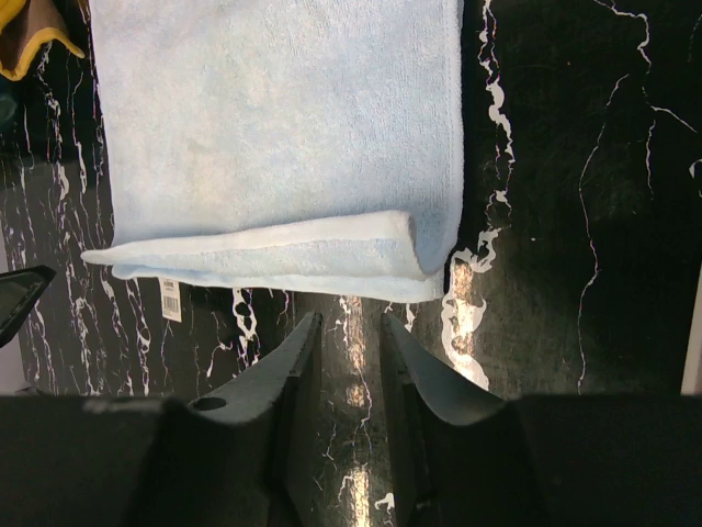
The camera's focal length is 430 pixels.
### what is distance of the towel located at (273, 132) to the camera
approximately 269 mm

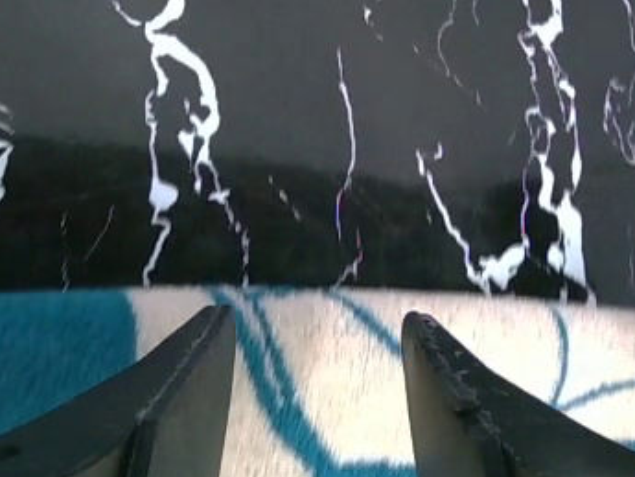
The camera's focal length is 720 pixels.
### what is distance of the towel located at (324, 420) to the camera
approximately 182 mm

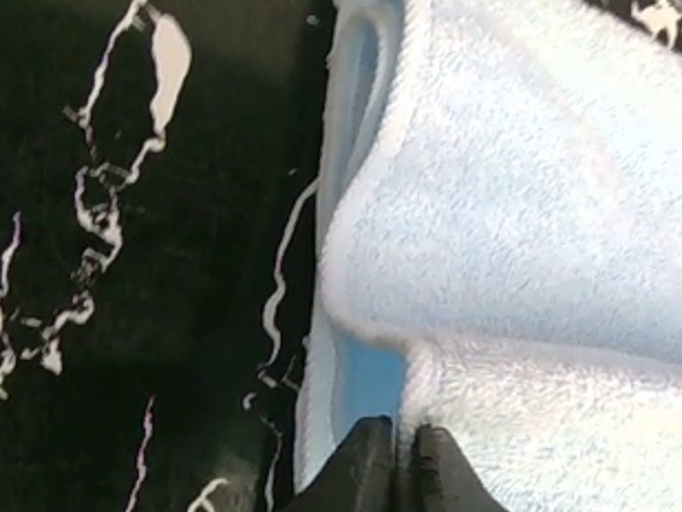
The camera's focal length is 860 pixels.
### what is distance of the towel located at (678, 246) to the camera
approximately 239 mm

